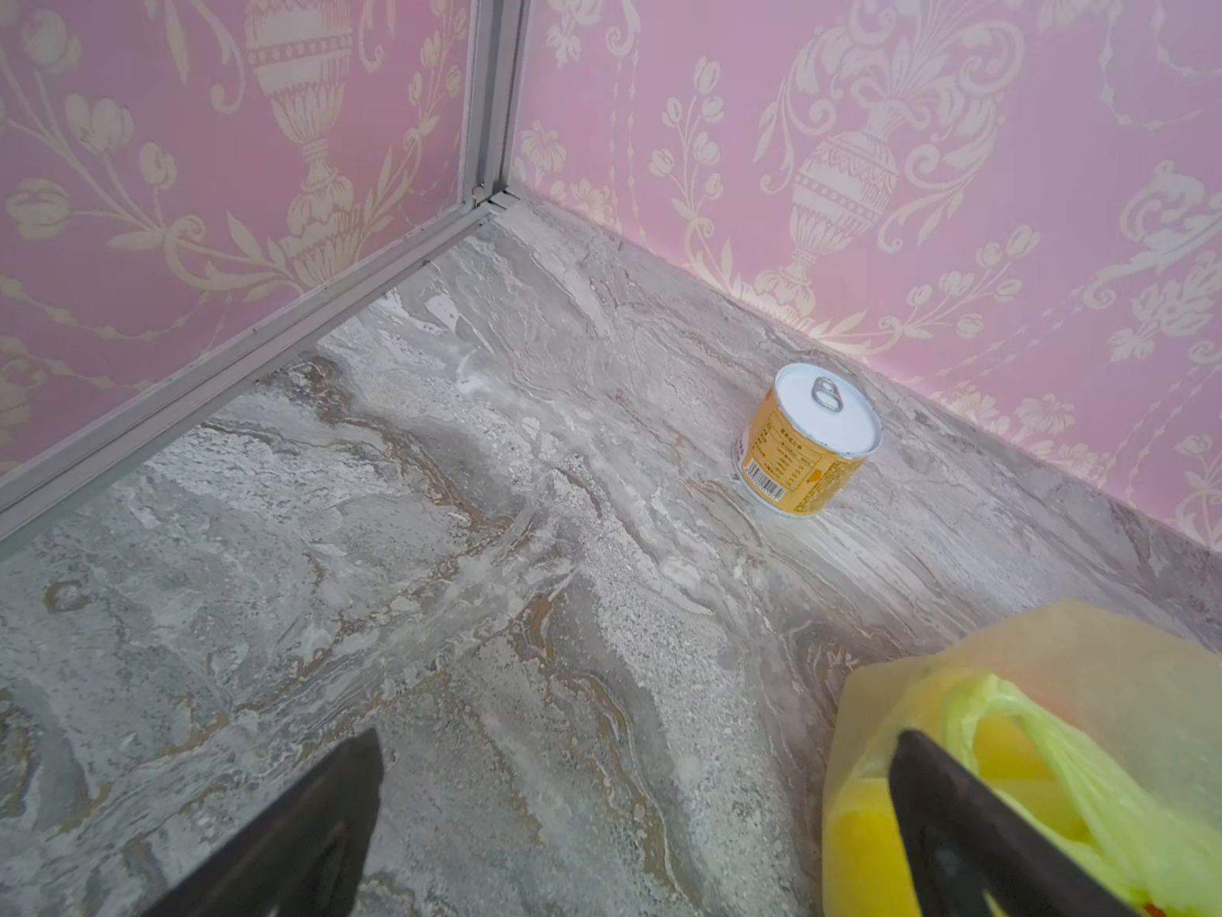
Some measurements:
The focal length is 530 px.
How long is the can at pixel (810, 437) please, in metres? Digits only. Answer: 0.097
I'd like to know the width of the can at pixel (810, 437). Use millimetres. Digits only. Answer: 67
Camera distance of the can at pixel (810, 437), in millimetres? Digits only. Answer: 309
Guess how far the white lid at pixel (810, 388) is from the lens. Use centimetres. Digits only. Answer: 34.1
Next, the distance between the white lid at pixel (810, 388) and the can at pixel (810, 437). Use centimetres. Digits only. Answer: 4.6
